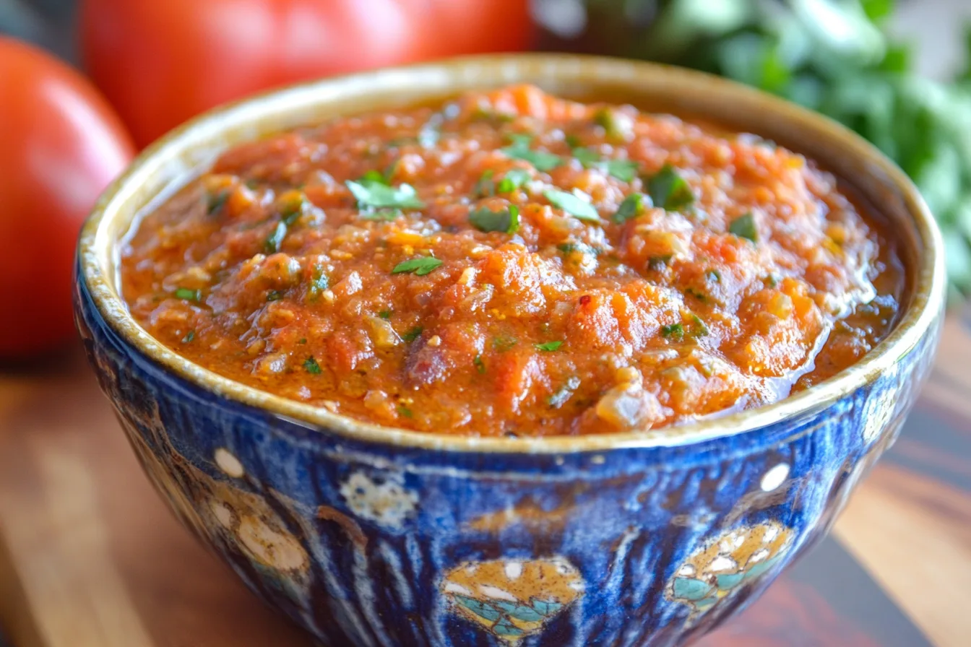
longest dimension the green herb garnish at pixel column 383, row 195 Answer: 1.4 centimeters
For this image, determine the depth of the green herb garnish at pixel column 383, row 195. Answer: 25.9 centimeters
